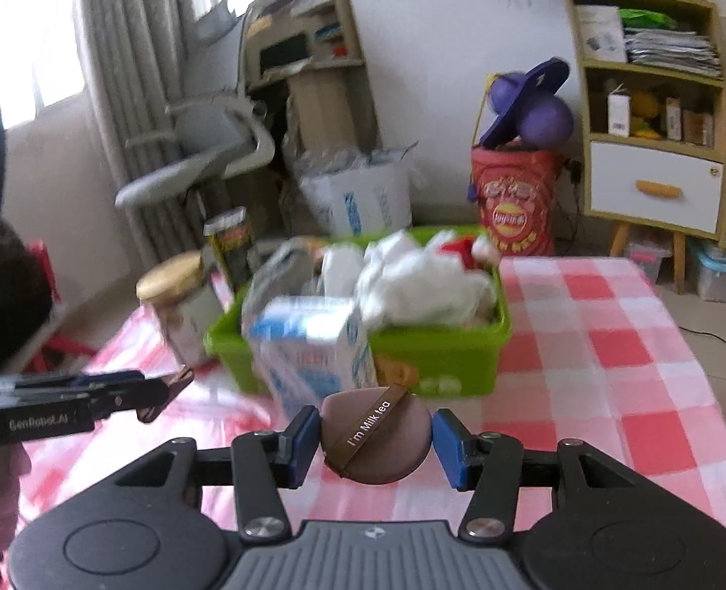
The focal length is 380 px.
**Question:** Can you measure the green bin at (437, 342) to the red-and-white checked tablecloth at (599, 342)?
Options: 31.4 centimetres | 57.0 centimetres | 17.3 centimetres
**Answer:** 17.3 centimetres

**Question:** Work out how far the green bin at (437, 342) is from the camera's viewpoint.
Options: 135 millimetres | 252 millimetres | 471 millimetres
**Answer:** 252 millimetres

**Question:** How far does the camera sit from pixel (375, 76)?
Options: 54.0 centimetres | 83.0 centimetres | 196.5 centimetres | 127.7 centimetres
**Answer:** 127.7 centimetres

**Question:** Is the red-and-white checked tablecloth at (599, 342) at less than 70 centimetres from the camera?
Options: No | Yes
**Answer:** Yes

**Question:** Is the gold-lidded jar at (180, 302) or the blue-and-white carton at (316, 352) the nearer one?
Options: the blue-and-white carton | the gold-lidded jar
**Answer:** the blue-and-white carton

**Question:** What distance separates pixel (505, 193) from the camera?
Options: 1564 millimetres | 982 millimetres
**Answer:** 982 millimetres

